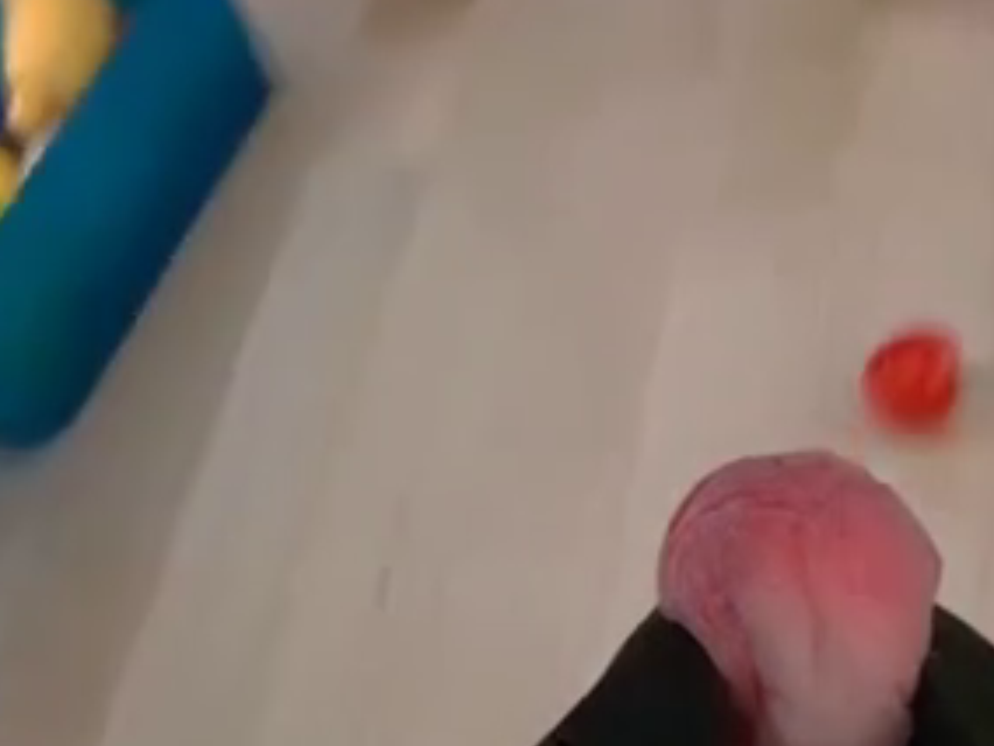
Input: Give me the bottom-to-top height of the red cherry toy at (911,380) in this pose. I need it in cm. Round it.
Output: Approximately 2 cm.
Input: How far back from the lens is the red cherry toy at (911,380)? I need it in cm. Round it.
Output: Approximately 29 cm.
